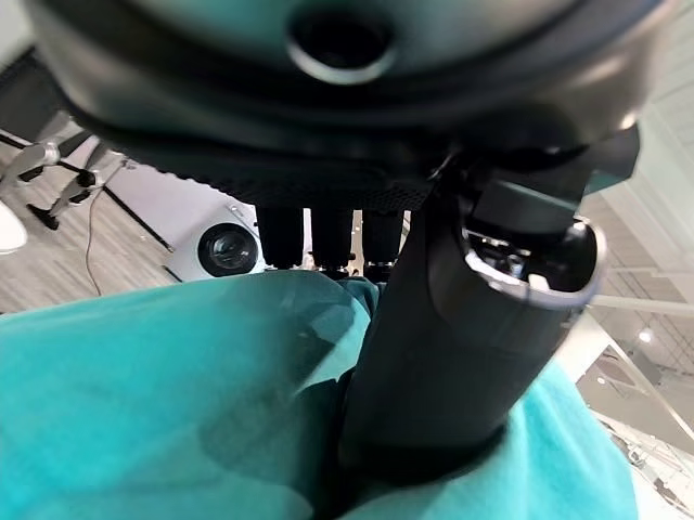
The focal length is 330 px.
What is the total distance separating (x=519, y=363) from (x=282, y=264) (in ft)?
0.333

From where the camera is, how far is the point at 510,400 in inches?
2.52

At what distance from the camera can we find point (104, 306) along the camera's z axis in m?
0.090

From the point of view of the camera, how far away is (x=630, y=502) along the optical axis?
7.6 cm

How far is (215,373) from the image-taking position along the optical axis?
0.077 metres

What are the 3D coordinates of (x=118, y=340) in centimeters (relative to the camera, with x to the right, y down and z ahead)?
(-6.1, 1.7, 8.2)

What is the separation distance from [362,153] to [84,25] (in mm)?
40

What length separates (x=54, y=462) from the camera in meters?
0.062

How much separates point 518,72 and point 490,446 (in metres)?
0.070

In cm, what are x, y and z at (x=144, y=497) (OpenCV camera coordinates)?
(-4.0, 4.2, 6.1)

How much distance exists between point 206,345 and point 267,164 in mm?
49

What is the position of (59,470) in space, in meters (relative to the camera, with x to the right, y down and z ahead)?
(-0.057, 0.037, 0.061)

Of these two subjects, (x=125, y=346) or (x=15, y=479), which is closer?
(x=15, y=479)

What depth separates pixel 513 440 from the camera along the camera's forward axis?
0.235ft

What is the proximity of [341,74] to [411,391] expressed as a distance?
56 millimetres

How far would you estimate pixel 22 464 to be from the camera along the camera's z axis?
60 mm

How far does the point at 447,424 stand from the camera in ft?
0.218

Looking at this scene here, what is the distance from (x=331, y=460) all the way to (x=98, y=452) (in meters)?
0.047

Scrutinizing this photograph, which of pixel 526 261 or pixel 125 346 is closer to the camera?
pixel 526 261

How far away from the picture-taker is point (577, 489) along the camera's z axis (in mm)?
74

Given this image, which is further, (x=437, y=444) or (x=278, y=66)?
(x=437, y=444)
